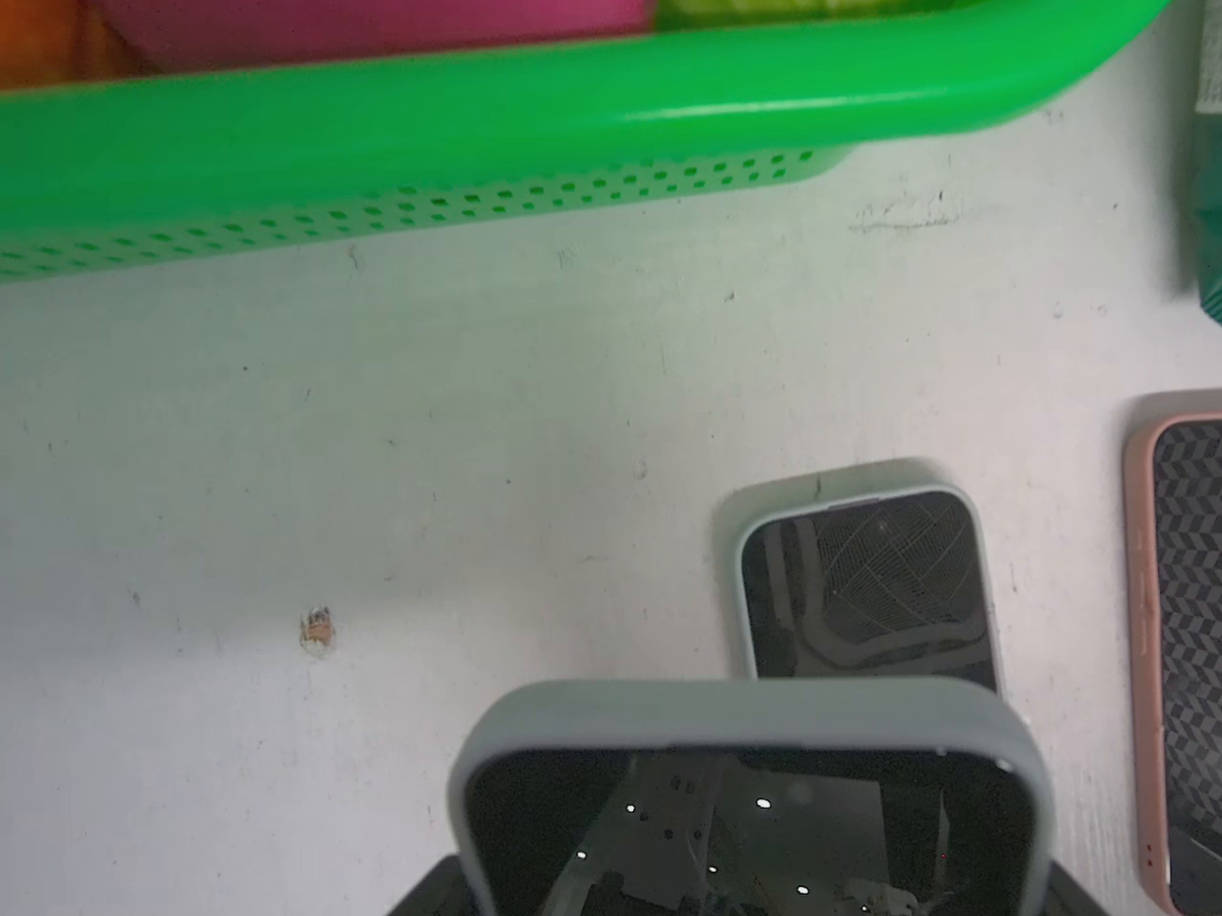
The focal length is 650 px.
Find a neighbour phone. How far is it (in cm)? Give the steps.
Pixel: (864, 596)
Edges: (740, 607), (985, 585)
Size in pixels = sqrt((985 - 740)^2 + (607 - 585)^2) = 246 px
Real size ≈ 7.4 cm
Distance = focal length * real size / size in pixels = 650 * 7.4 / 246 = 19.6 cm
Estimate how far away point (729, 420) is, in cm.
19.2
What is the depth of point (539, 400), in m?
0.185
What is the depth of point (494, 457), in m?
0.184
